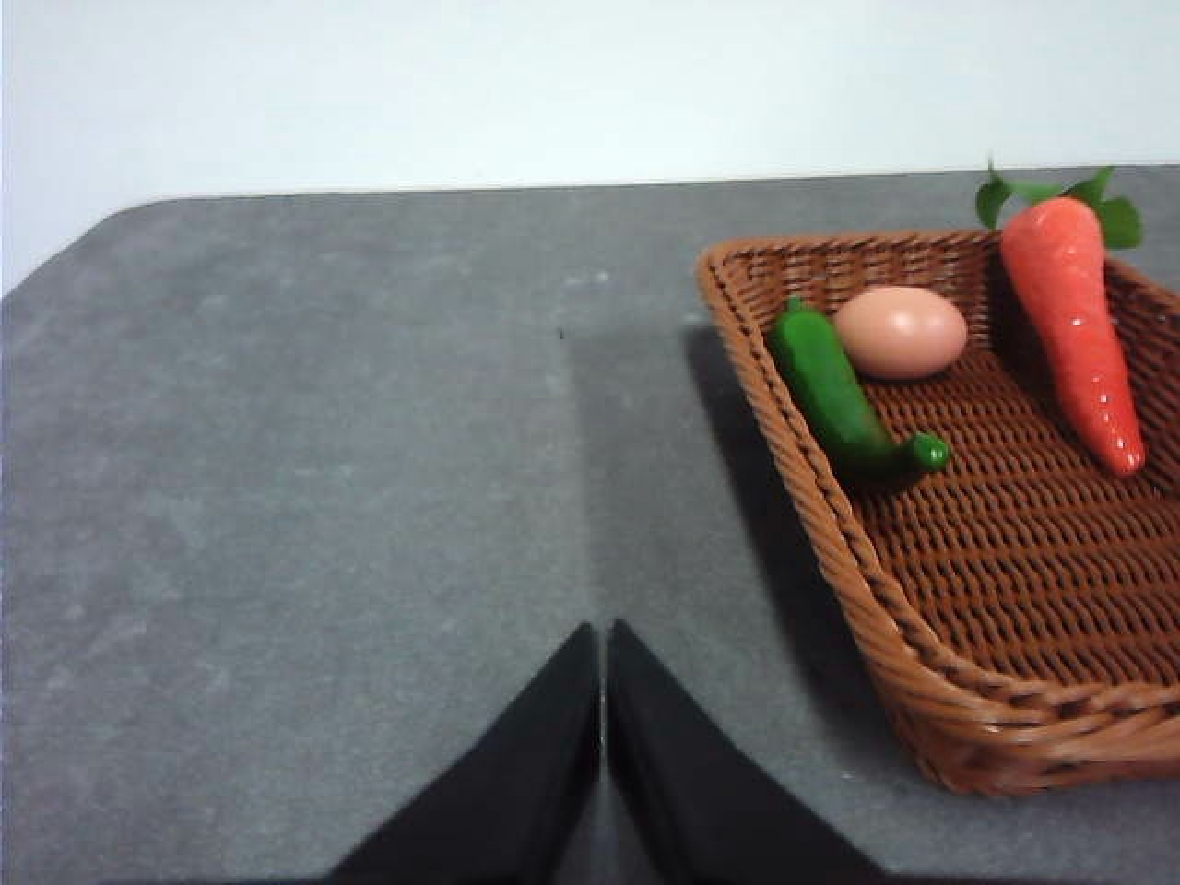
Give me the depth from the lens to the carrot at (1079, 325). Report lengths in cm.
Approximately 36 centimeters
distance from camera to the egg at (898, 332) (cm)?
Approximately 38 centimeters
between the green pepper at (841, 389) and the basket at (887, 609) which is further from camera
The green pepper
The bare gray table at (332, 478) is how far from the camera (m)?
Approximately 0.36 meters
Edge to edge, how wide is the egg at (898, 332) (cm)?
Approximately 6 centimeters
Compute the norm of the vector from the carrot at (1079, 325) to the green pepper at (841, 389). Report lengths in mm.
Approximately 110 millimeters
